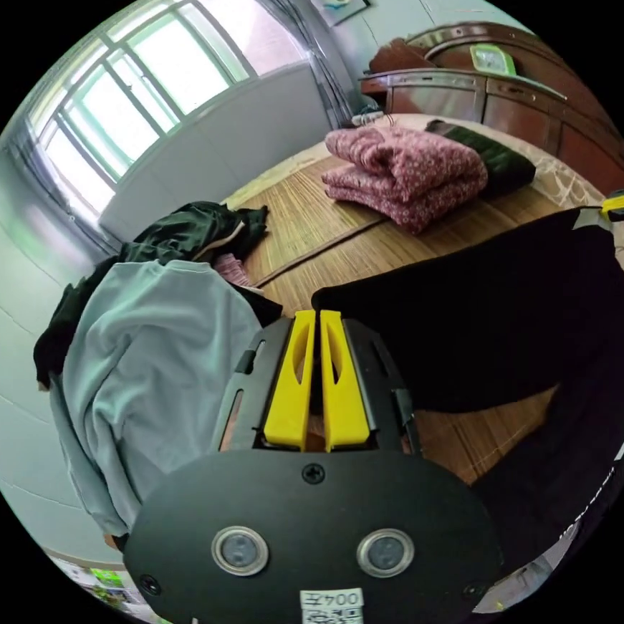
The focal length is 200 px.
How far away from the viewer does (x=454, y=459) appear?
0.601 feet

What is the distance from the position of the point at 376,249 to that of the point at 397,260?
0.187 ft

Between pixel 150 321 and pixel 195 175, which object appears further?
pixel 195 175

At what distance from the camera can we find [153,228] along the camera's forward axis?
1.562 feet

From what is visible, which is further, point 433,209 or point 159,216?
point 159,216

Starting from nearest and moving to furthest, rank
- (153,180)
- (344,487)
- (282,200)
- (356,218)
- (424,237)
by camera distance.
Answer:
(344,487)
(424,237)
(356,218)
(282,200)
(153,180)

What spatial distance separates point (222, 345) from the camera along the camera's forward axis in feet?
1.064

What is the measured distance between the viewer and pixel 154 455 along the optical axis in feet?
0.778

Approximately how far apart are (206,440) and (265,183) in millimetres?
1132

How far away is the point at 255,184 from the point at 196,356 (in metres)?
1.057

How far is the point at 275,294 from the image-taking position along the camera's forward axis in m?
0.467

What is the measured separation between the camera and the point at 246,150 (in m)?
1.455

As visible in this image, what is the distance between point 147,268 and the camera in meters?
0.384

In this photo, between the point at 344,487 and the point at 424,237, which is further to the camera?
the point at 424,237

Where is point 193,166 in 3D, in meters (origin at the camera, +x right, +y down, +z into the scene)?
(-1.092, -1.341, 1.381)

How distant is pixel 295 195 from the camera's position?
2.334 ft

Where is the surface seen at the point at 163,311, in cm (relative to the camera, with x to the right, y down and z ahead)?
(-26.7, -0.3, 30.6)

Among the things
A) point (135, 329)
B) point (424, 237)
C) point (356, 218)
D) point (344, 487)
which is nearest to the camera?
point (344, 487)

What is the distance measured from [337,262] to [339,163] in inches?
24.15

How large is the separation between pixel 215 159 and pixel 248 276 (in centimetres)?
171.2

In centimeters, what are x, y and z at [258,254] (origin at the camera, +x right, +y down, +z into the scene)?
(-15.9, -17.2, 58.0)

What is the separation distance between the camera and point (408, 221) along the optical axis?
1.189 ft

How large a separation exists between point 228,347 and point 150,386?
171 mm
